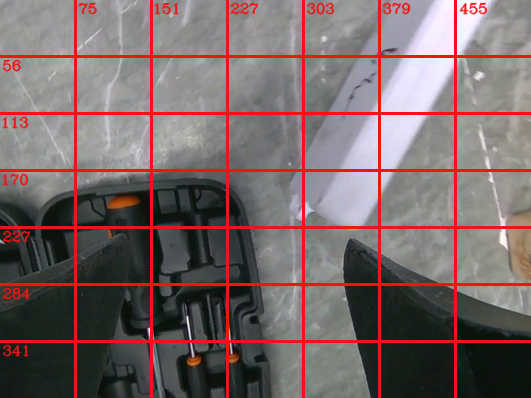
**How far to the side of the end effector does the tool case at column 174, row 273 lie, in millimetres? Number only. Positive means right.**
-51

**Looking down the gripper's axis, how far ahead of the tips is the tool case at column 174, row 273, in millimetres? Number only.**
44

